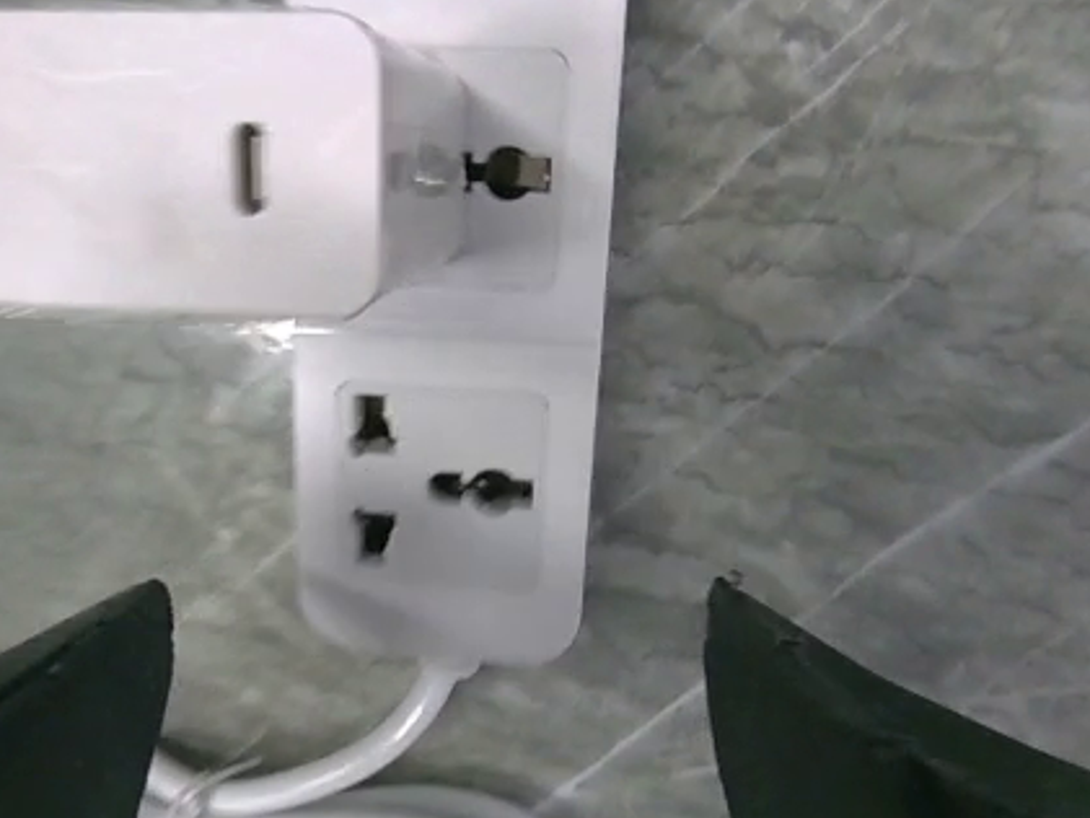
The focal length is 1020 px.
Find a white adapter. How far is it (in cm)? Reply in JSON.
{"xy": [203, 164], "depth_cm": 9.8}
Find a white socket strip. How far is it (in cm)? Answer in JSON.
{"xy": [467, 371], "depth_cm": 16.0}
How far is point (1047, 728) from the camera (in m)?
0.197
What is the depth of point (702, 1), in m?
0.164
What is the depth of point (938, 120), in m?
0.165
